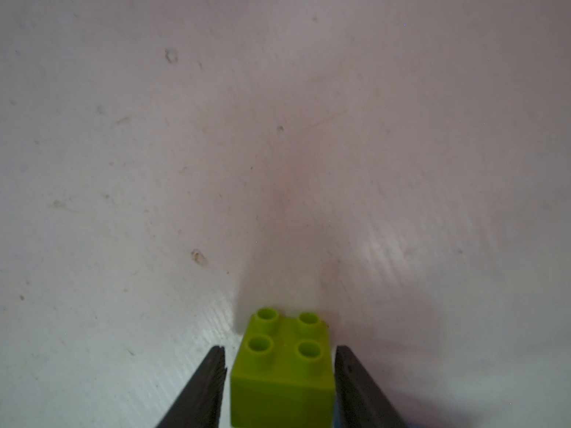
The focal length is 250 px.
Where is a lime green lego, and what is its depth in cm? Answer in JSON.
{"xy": [282, 379], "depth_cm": 7.4}
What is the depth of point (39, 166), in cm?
10.0
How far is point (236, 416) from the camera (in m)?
0.077
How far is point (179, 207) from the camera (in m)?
0.097
